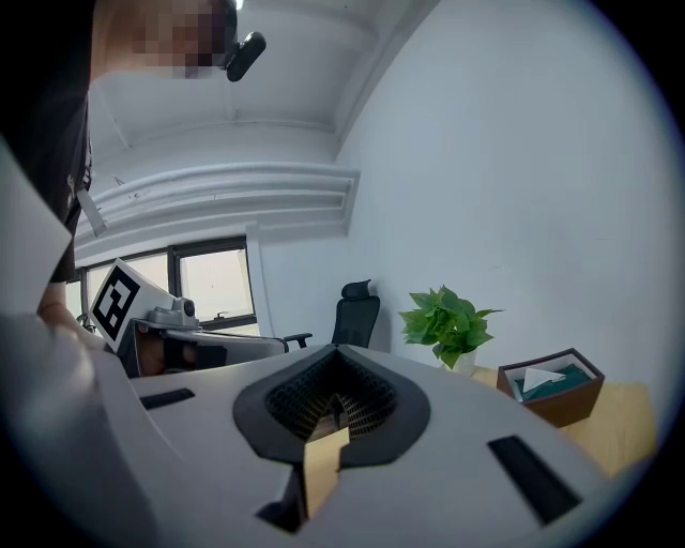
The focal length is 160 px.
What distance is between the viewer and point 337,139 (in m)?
1.88

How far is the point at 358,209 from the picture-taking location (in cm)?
150.5

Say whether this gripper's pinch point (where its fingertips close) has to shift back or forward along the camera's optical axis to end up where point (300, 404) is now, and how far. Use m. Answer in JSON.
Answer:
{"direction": "back", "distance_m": 0.039}

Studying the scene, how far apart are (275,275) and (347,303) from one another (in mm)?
733

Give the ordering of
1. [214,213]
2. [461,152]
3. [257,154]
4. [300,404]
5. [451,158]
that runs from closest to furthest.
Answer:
[300,404] < [461,152] < [451,158] < [214,213] < [257,154]

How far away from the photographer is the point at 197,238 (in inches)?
53.55

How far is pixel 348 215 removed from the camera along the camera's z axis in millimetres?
1705

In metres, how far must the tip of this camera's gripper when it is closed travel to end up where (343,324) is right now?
1.39

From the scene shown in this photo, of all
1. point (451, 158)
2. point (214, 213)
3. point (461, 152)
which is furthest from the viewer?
point (214, 213)

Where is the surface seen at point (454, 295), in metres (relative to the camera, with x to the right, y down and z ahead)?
(0.317, 0.075, 0.389)

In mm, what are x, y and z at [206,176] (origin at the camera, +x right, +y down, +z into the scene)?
(-992, -690, 887)

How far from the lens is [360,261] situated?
162.6cm

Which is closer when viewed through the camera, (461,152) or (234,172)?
(461,152)

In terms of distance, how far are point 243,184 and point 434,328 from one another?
5.146 feet

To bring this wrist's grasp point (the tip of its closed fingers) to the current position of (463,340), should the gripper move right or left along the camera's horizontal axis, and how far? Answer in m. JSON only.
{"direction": "right", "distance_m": 0.336}

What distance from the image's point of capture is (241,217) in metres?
1.43

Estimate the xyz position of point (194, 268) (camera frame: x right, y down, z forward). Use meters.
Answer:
(-1.615, -0.010, 1.426)

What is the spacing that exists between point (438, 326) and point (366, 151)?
1.45 metres

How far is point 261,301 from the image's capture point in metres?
1.38

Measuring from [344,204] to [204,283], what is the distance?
1785 millimetres

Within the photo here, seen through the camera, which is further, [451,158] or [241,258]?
[241,258]

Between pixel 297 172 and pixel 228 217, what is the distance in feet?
2.70

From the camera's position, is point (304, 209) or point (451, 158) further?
point (304, 209)

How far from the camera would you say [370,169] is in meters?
1.21

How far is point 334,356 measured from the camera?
0.10 meters

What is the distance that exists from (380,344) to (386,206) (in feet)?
4.17

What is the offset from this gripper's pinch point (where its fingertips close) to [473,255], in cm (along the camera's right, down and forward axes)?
(63.8, -11.8, 52.5)
